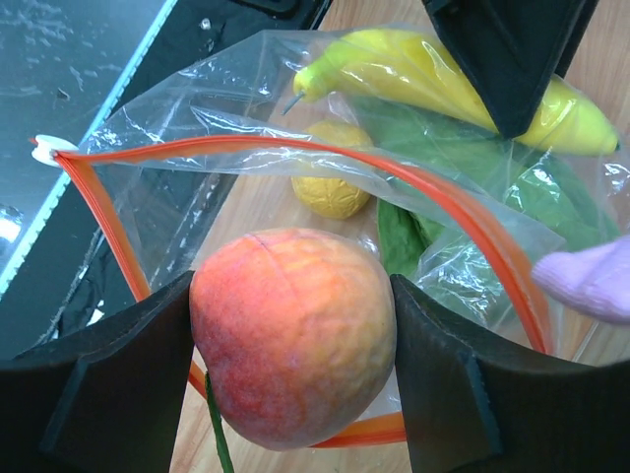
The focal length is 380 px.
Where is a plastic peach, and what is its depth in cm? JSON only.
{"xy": [291, 304], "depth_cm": 10.4}
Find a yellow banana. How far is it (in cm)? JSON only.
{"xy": [404, 66], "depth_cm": 20.3}
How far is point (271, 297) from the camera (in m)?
0.10
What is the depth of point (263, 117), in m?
0.30
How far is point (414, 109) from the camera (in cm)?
21.9
